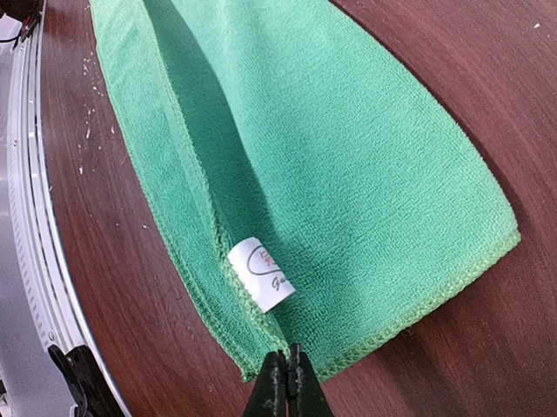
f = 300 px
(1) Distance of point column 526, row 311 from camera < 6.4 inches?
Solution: Yes.
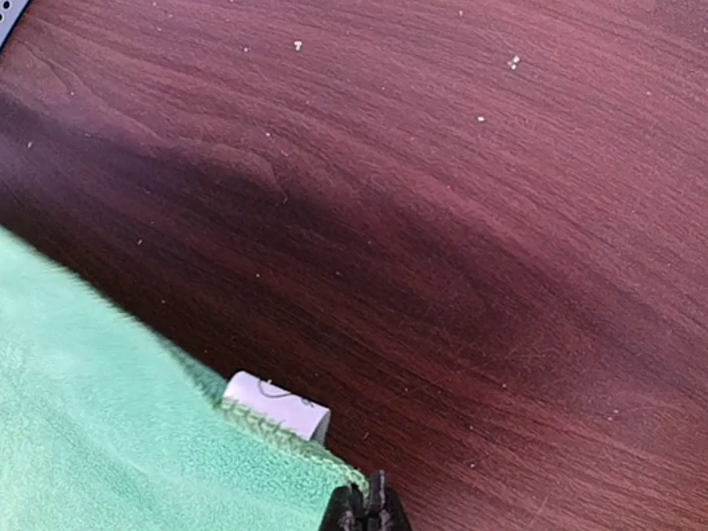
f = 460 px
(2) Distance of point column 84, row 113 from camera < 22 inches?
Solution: Yes.
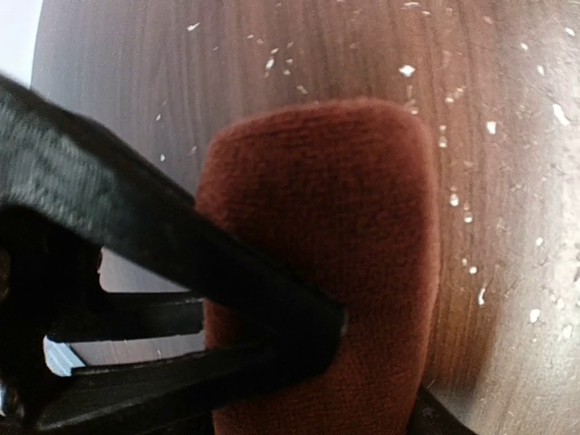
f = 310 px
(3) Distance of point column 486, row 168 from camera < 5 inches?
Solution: Yes.
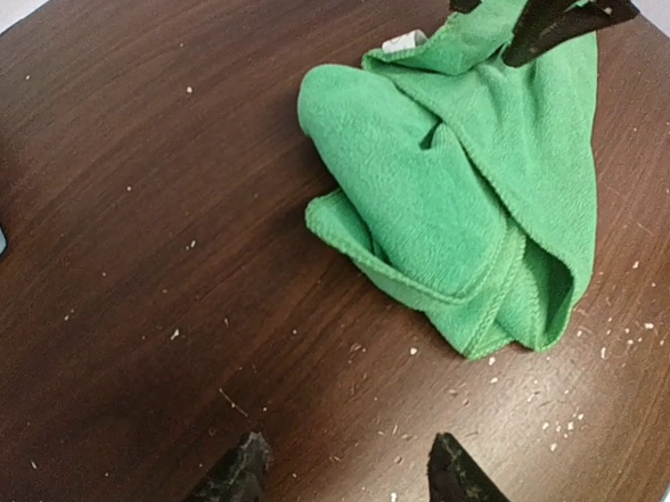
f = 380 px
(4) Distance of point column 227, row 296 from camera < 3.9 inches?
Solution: No.
